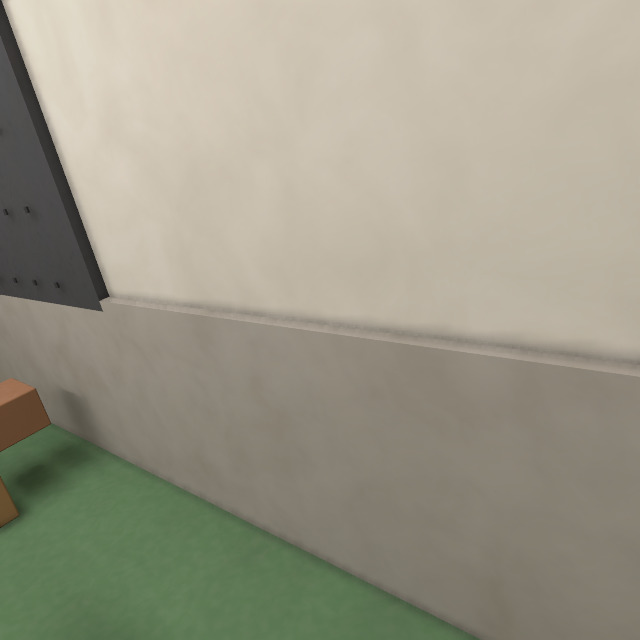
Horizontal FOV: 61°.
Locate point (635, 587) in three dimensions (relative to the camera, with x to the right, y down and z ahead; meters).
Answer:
(0.682, 0.578, 1.168)

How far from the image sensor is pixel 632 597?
1.183m

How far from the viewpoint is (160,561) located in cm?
213.8

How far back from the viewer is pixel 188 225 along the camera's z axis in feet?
5.773

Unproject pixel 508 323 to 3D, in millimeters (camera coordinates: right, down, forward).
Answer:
(406, 8, 1162)

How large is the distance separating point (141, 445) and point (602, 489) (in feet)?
7.038

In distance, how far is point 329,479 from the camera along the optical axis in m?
1.743

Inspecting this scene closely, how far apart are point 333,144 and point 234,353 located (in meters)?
0.812

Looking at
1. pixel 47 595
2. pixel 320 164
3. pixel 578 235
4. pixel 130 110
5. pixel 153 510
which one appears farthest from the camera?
pixel 153 510

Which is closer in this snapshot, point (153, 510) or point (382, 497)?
point (382, 497)

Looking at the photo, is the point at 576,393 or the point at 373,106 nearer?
the point at 576,393

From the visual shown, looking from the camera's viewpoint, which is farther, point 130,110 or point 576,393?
point 130,110

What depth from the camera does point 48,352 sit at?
9.798 ft

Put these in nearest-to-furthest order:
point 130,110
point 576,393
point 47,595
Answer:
point 576,393 → point 130,110 → point 47,595

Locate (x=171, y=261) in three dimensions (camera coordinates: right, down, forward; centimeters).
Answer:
(-52.6, -20.7, 191.1)

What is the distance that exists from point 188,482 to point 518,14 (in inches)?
87.37

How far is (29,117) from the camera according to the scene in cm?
204.3

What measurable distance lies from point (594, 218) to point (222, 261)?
1.101 metres

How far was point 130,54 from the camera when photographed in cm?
159.9

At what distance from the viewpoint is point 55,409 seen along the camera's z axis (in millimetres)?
3331

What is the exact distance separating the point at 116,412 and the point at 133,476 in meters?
0.340

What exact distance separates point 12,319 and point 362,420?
2536 millimetres

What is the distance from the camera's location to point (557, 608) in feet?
4.387
